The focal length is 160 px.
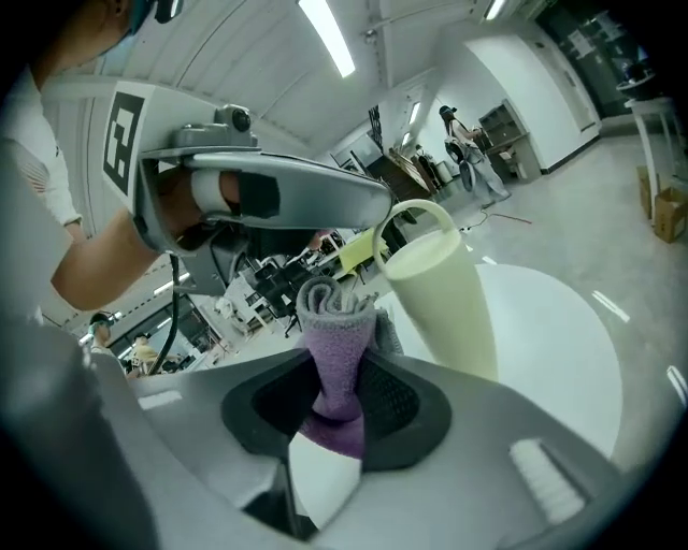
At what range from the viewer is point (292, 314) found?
2.596m

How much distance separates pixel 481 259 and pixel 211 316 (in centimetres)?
742.7

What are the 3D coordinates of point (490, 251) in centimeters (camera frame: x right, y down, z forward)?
(145.1, -18.1, 123.2)

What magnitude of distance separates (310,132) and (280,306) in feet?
11.263

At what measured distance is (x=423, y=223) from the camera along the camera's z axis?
303.2cm

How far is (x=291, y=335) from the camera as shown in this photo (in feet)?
8.761

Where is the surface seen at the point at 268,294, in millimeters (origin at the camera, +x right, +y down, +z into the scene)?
(-1105, 375, 2398)

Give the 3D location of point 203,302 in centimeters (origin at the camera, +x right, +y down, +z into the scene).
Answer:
(-500.2, 116.9, 494.5)

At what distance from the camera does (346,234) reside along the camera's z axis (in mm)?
3596

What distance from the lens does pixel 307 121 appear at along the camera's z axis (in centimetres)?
236.7

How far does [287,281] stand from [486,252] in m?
2.756

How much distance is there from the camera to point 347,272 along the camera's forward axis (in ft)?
8.257

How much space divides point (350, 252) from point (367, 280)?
1.969ft

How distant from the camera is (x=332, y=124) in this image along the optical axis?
274.5cm

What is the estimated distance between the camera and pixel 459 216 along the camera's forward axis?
2.402 metres

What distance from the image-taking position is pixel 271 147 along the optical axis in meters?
2.517
